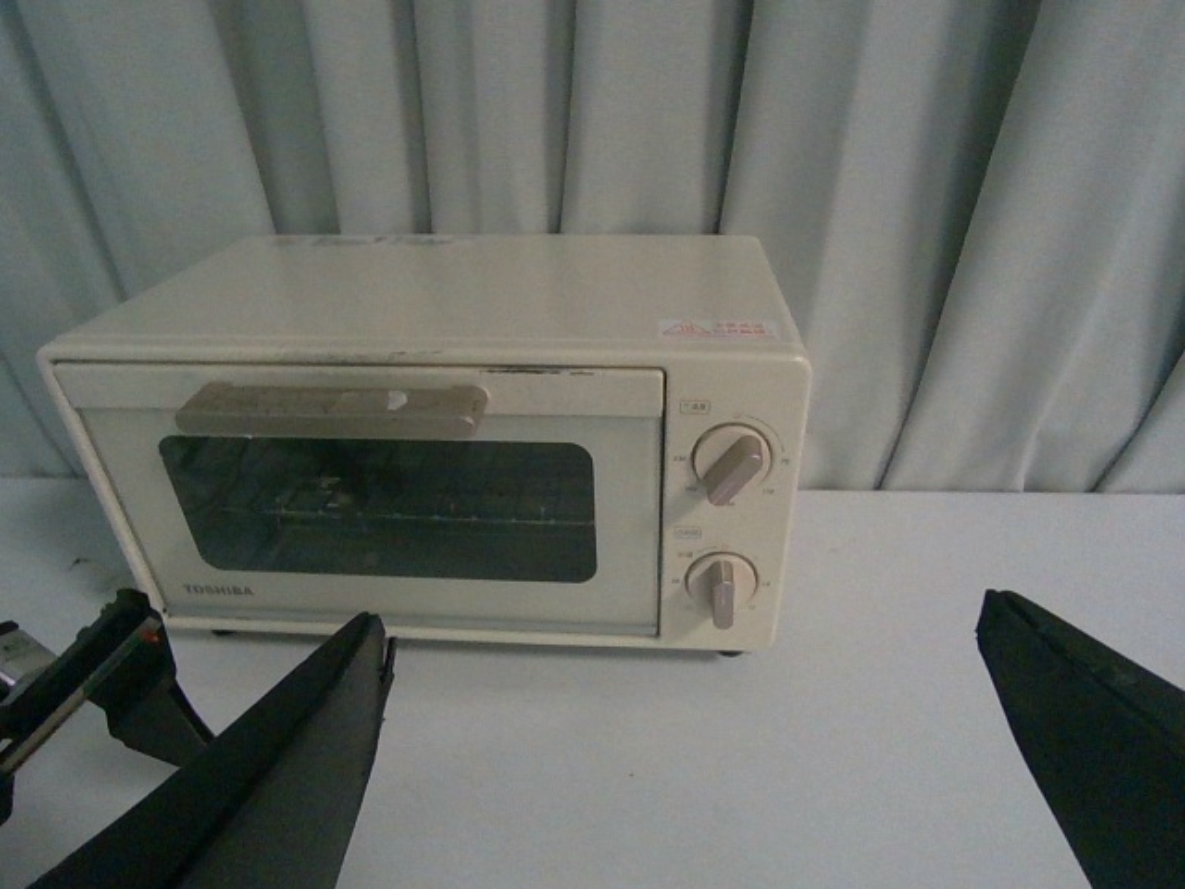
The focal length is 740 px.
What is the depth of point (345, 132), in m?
0.459
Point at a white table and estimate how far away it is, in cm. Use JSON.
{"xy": [869, 743], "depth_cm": 39.3}
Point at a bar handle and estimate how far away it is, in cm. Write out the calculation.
Pixel: (334, 408)
Edges: (180, 409), (484, 413)
Size in the image = sqrt((484 - 180)**2 + (413 - 409)**2) = 304 px
Real size ~ 13.4 cm
Depth = focal length * real size / size in the image = 740 * 13.4 / 304 = 32.6 cm
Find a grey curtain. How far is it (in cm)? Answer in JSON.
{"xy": [926, 184], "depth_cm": 46.8}
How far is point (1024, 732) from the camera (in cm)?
9.2
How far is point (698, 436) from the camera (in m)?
0.338
